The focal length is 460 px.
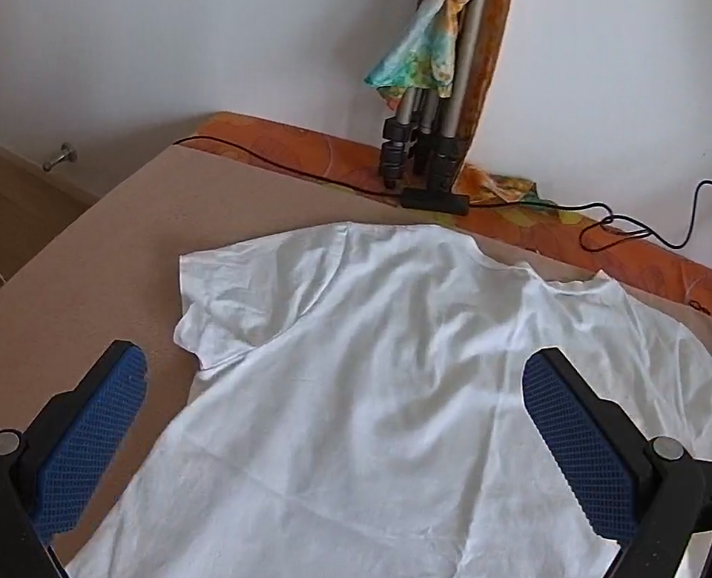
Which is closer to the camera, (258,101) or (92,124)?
(258,101)

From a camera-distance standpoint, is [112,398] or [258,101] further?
[258,101]

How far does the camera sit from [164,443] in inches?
10.88

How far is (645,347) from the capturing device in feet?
1.170

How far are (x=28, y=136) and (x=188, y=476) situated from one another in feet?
3.340

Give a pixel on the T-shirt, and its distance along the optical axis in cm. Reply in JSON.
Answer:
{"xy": [366, 456], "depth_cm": 28.1}

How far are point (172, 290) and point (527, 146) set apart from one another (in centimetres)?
37.4

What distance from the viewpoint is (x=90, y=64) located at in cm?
60.1

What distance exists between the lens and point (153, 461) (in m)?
0.267

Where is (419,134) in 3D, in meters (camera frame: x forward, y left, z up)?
(0.448, -0.067, 0.157)

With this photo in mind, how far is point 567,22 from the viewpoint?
32.8cm

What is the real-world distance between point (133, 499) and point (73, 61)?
730mm

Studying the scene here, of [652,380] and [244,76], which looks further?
[244,76]

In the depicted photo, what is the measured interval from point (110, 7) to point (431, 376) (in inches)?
25.55

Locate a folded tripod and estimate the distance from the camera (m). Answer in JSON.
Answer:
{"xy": [432, 122], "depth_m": 0.429}

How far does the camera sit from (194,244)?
0.404 m

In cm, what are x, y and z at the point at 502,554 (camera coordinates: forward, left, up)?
(24.1, -9.2, -17.0)

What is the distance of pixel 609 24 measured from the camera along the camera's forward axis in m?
0.311

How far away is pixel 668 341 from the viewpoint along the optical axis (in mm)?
362
